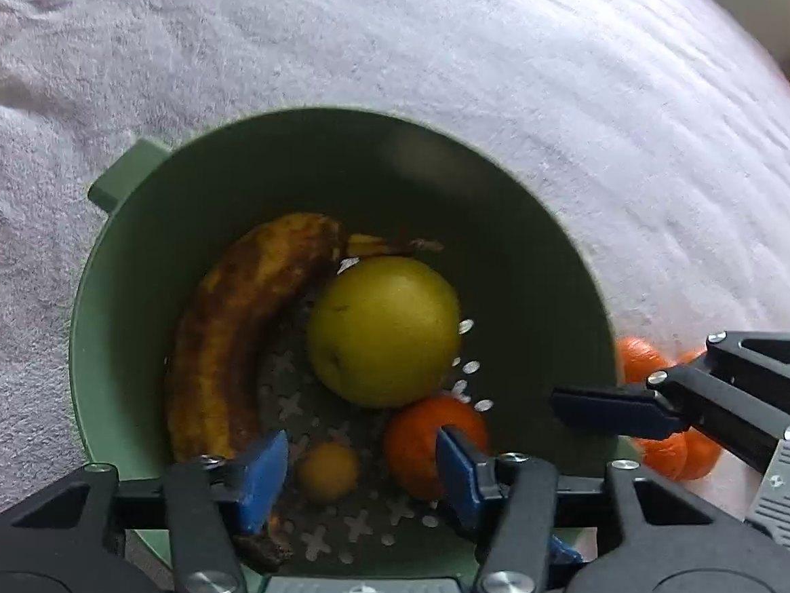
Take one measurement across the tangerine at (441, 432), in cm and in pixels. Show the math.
Actual span: about 4.5 cm
Edges: (394, 478), (471, 405)
Span in the image = sqrt((471 - 394)^2 + (478 - 405)^2) = 106 px
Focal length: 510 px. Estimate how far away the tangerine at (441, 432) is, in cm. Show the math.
Distance = focal length * actual span / span in the image = 510 * 4.5 / 106 = 21.7 cm
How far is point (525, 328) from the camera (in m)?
0.223
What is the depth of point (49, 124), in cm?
23.3
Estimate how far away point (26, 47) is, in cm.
24.7
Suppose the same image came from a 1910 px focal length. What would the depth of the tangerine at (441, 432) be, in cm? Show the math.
Distance = focal length * actual span / span in the image = 1910 * 4.5 / 106 = 81.1 cm
